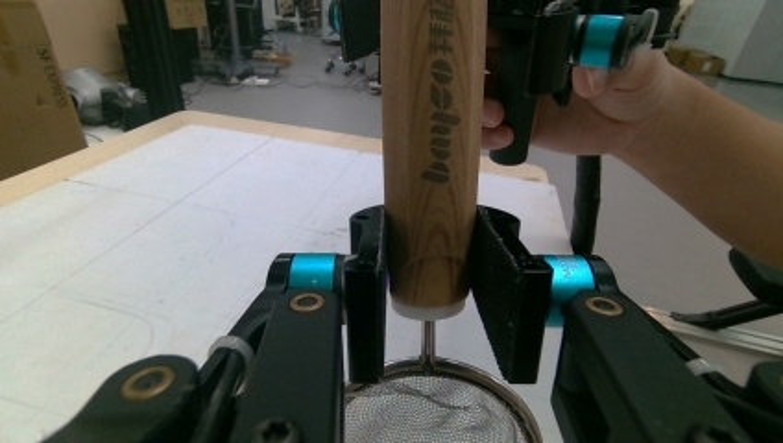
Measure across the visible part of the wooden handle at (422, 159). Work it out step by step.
True span ≈ 2.0 cm
Opposite edges: (385, 159), (477, 159)
Span in the image = 477 - 385 = 92 px
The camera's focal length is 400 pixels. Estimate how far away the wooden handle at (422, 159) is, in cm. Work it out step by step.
Distance = focal length · true span / span in the image = 400 · 2.0 / 92 = 8.7 cm
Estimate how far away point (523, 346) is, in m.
0.070
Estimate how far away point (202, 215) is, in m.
0.371
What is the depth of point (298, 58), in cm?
414.0
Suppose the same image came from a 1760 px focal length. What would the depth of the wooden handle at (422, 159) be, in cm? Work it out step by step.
Distance = focal length · true span / span in the image = 1760 · 2.0 / 92 = 38.3 cm
